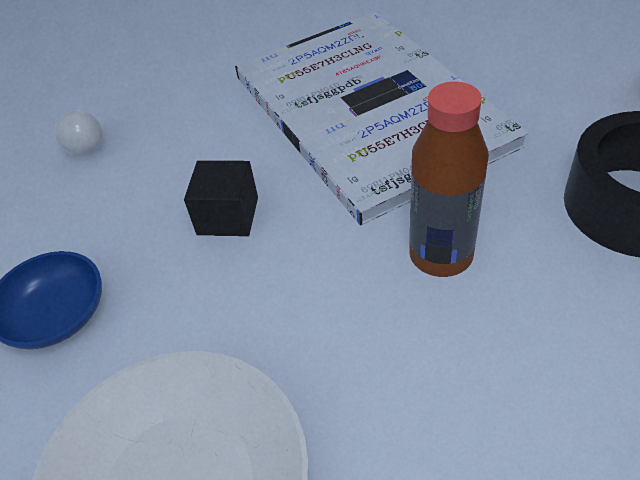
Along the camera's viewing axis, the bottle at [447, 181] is 0.382 metres out.
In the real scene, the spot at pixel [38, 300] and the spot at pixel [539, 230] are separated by 0.372 metres, point to point.
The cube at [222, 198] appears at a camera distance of 0.464 metres.
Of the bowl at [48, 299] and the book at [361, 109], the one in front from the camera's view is the bowl.
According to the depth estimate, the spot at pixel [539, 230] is 0.473 metres from the camera.
